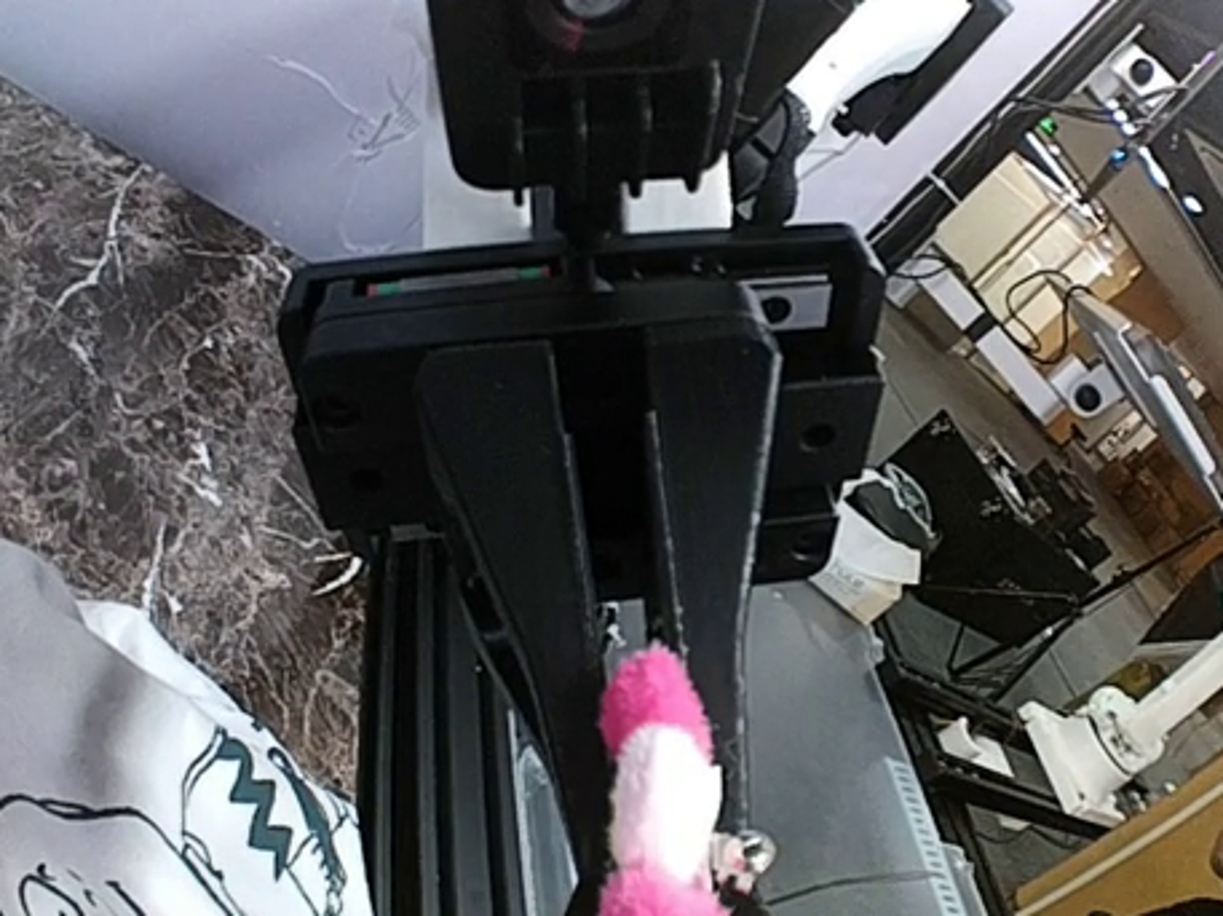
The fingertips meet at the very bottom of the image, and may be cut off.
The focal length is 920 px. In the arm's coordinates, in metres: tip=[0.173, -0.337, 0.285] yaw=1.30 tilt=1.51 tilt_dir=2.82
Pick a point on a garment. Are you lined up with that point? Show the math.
Garment: at (62, 869)
Where the gripper would land if it went straight down: (646, 913)
Error right in the image ≈ -0.056 m
Error up in the image ≈ 0.044 m
Image right, in the arm's axes = (cos(yaw), sin(yaw)) = (cos(1.30), sin(1.30)) = (0.267, 0.964)
Image up, in the arm's axes = (-sin(yaw), cos(yaw)) = (-0.964, 0.267)
Move = error right × image right + error up × image up = -0.056 × (0.267, 0.964) + 0.044 × (-0.964, 0.267) = (-0.057, -0.042) m
Target = tip + move = (0.173, -0.337) + (-0.057, -0.042) = (0.116, -0.379) m
Distance to move = √((-0.057)² + (-0.042)²) = 0.071 m
Lined up (within 0.02 m)? 0.071 ≥ 0.02, so no
